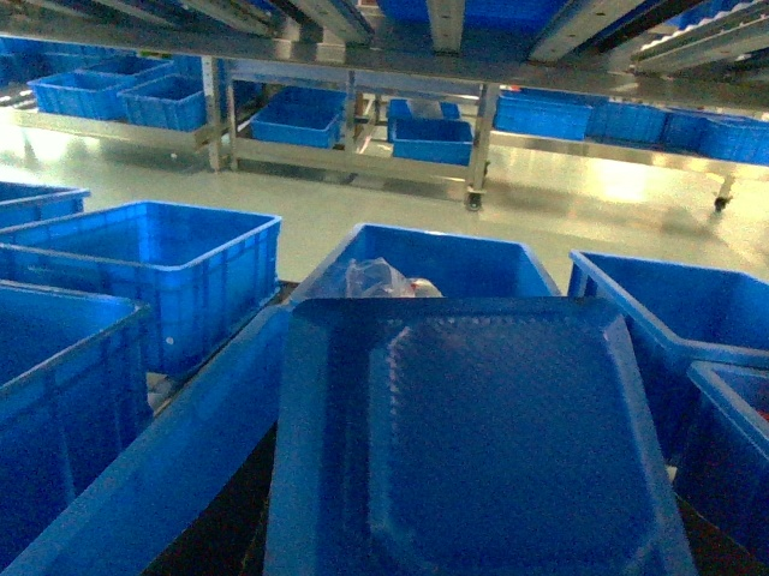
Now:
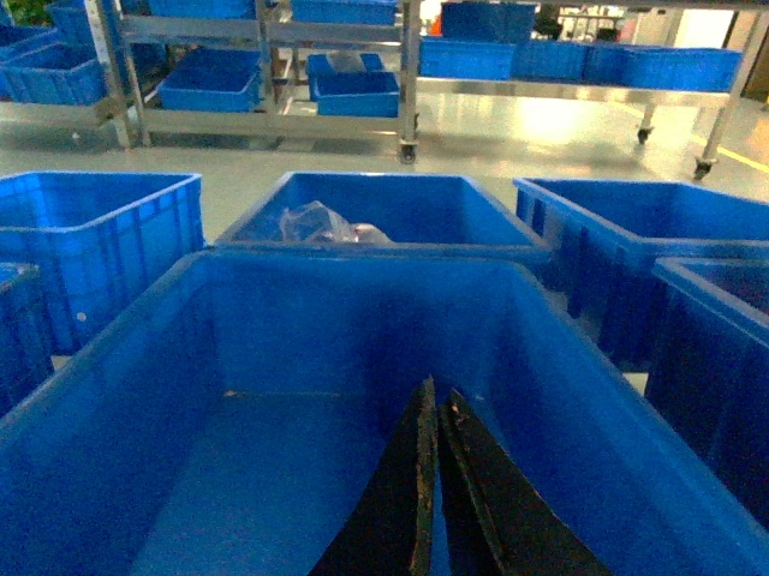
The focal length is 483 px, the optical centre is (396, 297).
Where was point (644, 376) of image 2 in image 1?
[673, 469]
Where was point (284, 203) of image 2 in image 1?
[352, 254]
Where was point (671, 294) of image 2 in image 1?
[702, 400]
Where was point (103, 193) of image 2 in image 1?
[198, 225]
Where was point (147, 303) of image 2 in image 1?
[232, 352]
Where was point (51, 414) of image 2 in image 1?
[159, 447]
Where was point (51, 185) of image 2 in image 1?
[155, 213]
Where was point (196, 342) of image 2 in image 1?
[264, 384]
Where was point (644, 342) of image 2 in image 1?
[675, 437]
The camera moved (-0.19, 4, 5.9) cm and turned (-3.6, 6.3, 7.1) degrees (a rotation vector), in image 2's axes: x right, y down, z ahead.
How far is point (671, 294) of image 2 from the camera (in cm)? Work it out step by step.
In image 1: (702, 400)
Lens distortion: small
Without the rotation = (702, 400) rotated by (3.6, -6.3, -7.1) degrees = (638, 331)
Parallax in y = 331 - 294 = 37 px
Pixels from centre = 331 - 297 = 34 px
Depth = (focal length * move down - pixels from centre * move ahead) / parallax = (483 * 4 - 34 * 5.9) / 37 = (1932 - 200.6) / 37 = 1731.4 / 37 = 46.8 cm
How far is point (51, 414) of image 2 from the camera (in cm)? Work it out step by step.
In image 1: (159, 447)
Lens distortion: small
Without the rotation = (159, 447) rotated by (3.6, -6.3, -7.1) degrees = (115, 455)
Parallax in x = 115 - 51 = 64 px
Pixels from centre = 115 - 396 = -281 px
Depth = (focal length * move right - pixels from centre * move ahead) / parallax = (483 * (-0.19) - (-281) * 5.9) / 64 = (-91.77 - (-1657.9)) / 64 = 1566.13 / 64 = 24.5 cm
